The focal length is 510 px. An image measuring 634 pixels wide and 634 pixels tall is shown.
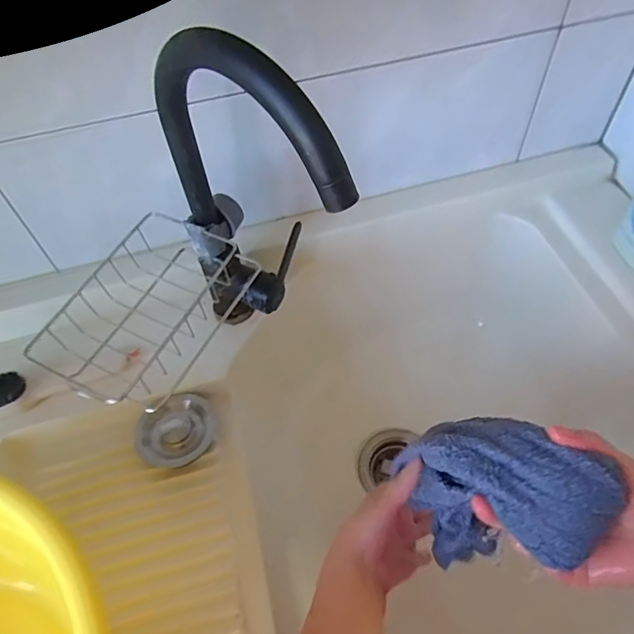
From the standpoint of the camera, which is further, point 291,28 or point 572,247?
point 572,247

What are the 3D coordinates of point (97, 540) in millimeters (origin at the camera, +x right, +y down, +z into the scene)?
(-208, 213, 483)

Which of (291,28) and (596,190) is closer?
(291,28)

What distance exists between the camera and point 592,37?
0.564 m

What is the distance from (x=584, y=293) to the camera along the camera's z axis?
599 mm

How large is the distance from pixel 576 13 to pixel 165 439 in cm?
62.0

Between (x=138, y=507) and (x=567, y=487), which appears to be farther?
(x=138, y=507)

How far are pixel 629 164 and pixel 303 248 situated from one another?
1.444 feet

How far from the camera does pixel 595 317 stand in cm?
58.5

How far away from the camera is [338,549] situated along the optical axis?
0.420 meters

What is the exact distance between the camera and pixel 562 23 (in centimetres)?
53.8

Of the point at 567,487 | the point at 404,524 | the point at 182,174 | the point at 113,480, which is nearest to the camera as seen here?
the point at 567,487

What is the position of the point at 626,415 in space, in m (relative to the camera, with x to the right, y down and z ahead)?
(0.337, 0.107, 0.552)

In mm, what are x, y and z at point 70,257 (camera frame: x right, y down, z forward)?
(-285, -69, 588)

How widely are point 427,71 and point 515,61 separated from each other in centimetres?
10.5

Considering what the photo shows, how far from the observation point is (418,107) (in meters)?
0.583

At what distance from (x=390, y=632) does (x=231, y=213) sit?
1.466 feet

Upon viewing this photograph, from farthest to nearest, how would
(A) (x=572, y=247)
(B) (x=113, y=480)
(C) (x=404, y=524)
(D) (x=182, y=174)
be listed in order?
(A) (x=572, y=247) > (B) (x=113, y=480) > (C) (x=404, y=524) > (D) (x=182, y=174)

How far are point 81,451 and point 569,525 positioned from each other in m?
0.477

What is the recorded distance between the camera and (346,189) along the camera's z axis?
0.310 metres

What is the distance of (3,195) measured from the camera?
515mm

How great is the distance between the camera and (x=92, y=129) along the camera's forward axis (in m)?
0.492

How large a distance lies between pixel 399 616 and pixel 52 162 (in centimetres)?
57.3
